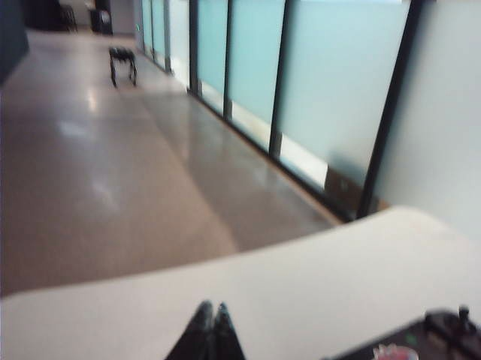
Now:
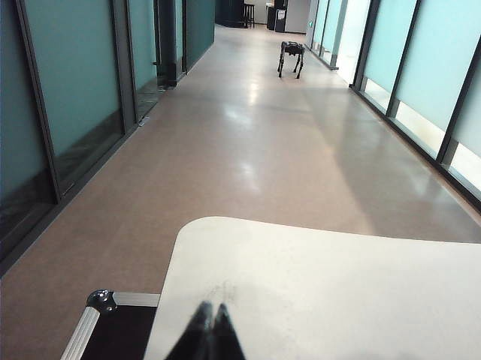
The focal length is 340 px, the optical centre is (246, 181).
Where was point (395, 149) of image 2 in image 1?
[236, 146]
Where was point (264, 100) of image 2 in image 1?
[100, 112]
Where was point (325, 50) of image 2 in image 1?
[157, 54]
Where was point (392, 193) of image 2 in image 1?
[238, 188]
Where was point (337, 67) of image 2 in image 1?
[172, 71]
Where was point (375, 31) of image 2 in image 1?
[199, 36]
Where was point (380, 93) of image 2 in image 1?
[215, 94]
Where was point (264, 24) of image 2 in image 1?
[88, 26]
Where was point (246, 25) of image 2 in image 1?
[66, 29]
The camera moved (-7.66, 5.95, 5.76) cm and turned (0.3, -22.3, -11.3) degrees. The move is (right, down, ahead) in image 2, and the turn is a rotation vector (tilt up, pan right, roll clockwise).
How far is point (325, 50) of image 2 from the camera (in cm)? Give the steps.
In image 1: (157, 54)
Lens distortion: small
With the camera's turn undone = (157, 54) rotated by (-0.3, 22.3, 11.3) degrees = (317, 56)
Shift in x = 317 − 325 = -8 px, too small to triangulate
Depth by eye ≈ 537.5 cm
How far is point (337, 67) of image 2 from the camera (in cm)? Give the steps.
In image 1: (172, 71)
Lens distortion: small
With the camera's turn undone = (172, 71) rotated by (-0.3, 22.3, 11.3) degrees = (328, 73)
Shift in x = 328 − 337 = -9 px, too small to triangulate
Depth by eye ≈ 482.0 cm
